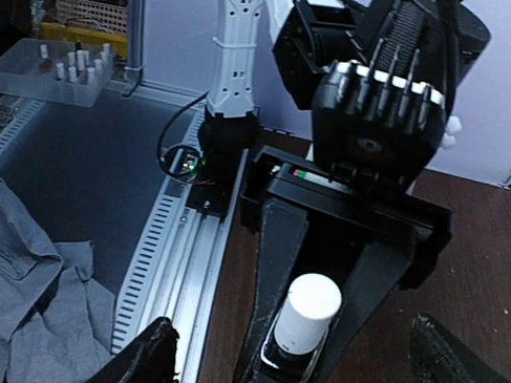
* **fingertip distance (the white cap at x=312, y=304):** 0.012 m
